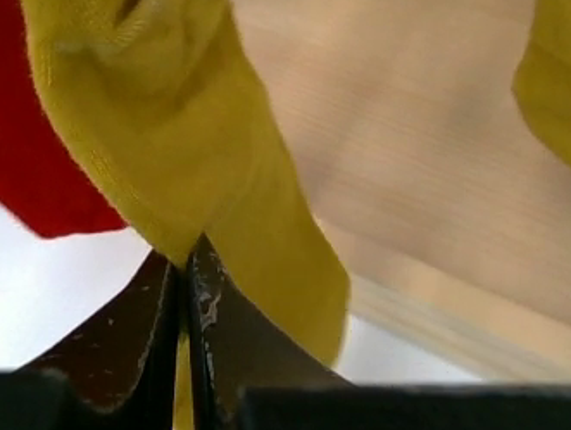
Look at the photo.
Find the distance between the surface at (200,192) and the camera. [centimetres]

13.2

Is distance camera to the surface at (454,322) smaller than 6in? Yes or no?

no

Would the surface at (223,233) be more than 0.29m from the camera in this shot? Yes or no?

no

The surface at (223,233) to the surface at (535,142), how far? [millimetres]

257

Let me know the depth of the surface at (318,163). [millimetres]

362

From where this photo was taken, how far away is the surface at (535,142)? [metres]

0.356

